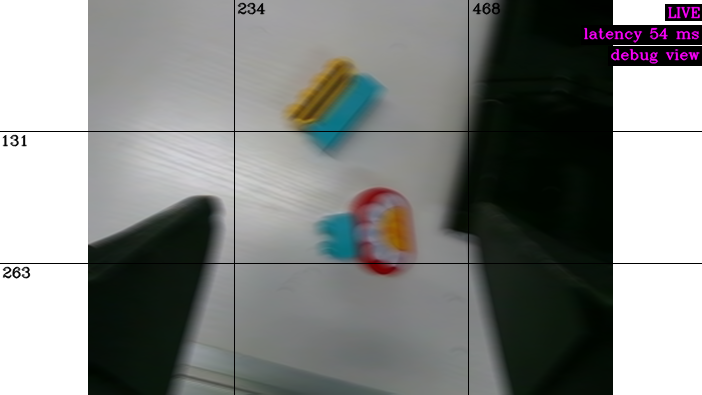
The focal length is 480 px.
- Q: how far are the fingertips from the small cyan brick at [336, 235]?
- 19.7 cm.
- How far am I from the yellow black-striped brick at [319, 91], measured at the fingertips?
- 21.8 cm.
